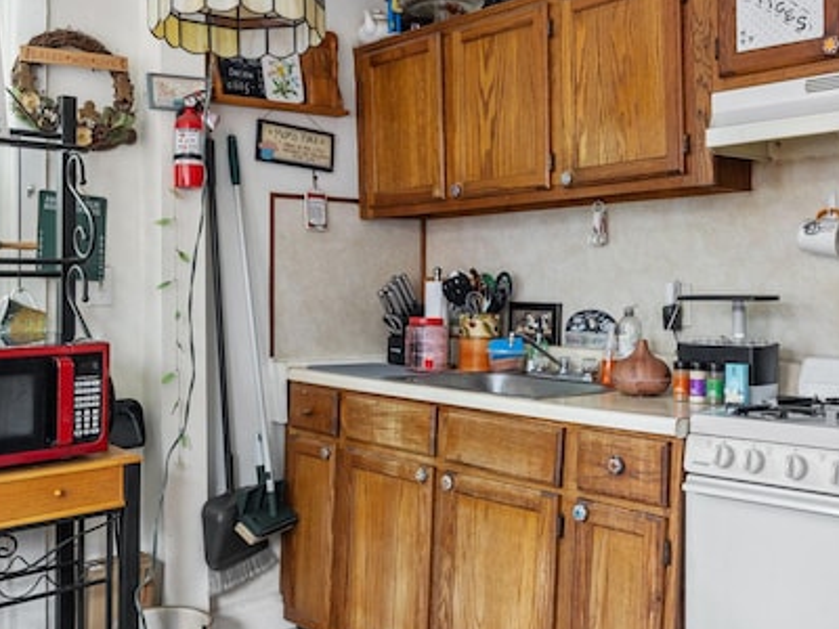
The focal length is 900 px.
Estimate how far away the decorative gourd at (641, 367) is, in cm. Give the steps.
Opposite edges: (612, 371), (670, 371)
Physical size ≈ 16.1 cm
Apparent size = 670 - 612 = 58 px
Distance from the camera = focal length × physical size / apparent size = 900 × 16.1 / 58 = 249.8 cm
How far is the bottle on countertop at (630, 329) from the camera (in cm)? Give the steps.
Opposite edges: (627, 306), (628, 356)
Physical size ≈ 15.5 cm
Apparent size = √((628 - 627)² + (356 - 306)²) = 50 px
Distance from the camera = focal length × physical size / apparent size = 900 × 15.5 / 50 = 279.0 cm
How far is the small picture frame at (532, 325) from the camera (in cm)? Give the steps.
Opposite edges: (509, 323), (562, 323)
Physical size ≈ 18.7 cm
Apparent size = 562 - 509 = 53 px
Distance from the camera = focal length × physical size / apparent size = 900 × 18.7 / 53 = 317.5 cm
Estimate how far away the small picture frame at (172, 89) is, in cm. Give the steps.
Opposite edges: (146, 88), (203, 93)
Physical size ≈ 17.9 cm
Apparent size = √((203 - 146)² + (93 - 88)²) = 57 px
Distance from the camera = focal length × physical size / apparent size = 900 × 17.9 / 57 = 282.6 cm
